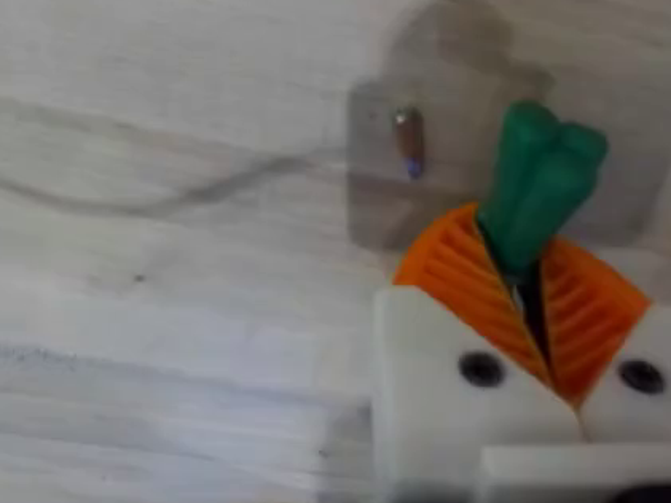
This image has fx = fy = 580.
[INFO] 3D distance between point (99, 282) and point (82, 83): 0.083 metres
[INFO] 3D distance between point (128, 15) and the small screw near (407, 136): 0.083 metres
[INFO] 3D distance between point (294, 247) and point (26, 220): 0.095 metres
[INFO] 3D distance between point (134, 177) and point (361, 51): 0.088 metres
